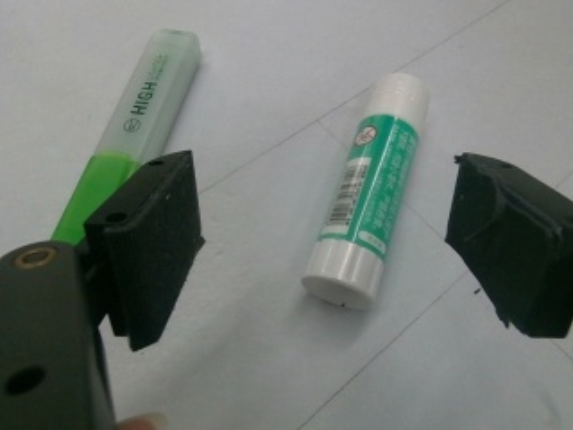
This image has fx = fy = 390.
depth check: pixel (188, 257) beyond the green highlighter at (138, 122)? Reply YES or NO.
NO

What is the depth value of the white-and-green glue stick at (369, 192)? A rough figure will do.
13 centimeters

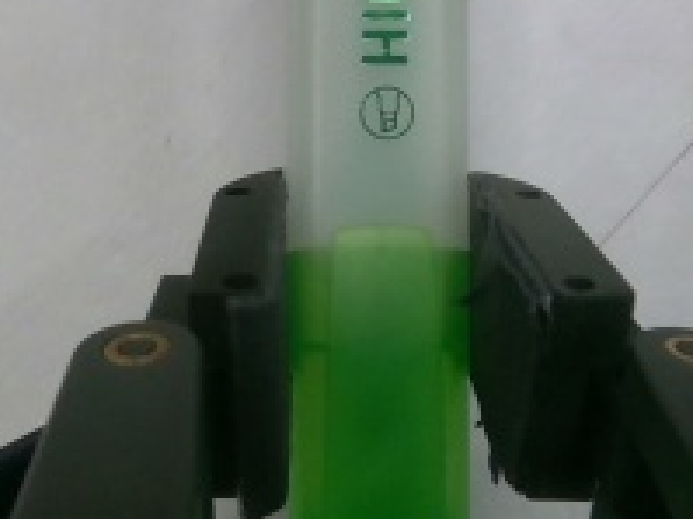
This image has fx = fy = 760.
depth check: the green highlighter at (377, 242) beyond pixel (663, 238)? Reply YES or NO.
NO

What is the depth value of pixel (517, 120)? A rough figure will do.
13 centimeters

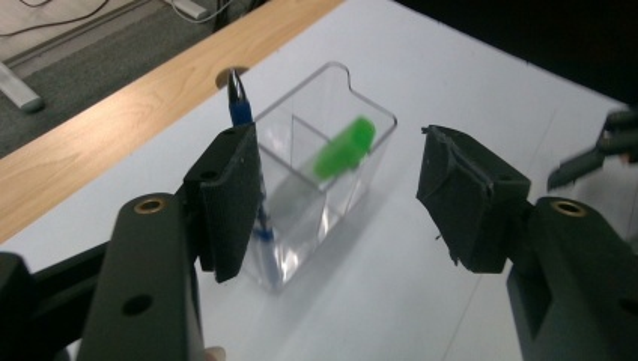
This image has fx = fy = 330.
depth check: pixel (139, 35) beyond the blue pen at (243, 113)? Reply YES or NO.
YES

What is the depth value of the green marker at (345, 149)? A rough figure will do.
18 centimeters

